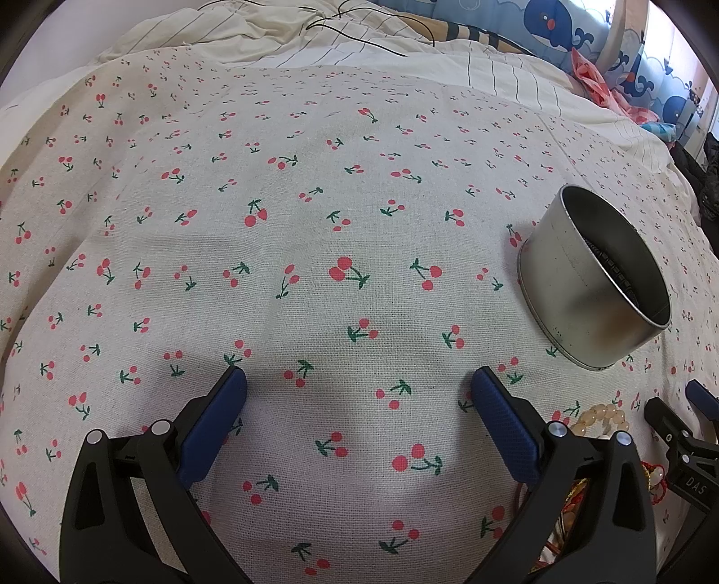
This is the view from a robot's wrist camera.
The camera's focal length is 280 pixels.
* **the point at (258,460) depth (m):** 0.09
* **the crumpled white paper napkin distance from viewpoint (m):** Can't see any crumpled white paper napkin.
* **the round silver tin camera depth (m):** 0.09
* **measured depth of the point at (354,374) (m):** 0.10
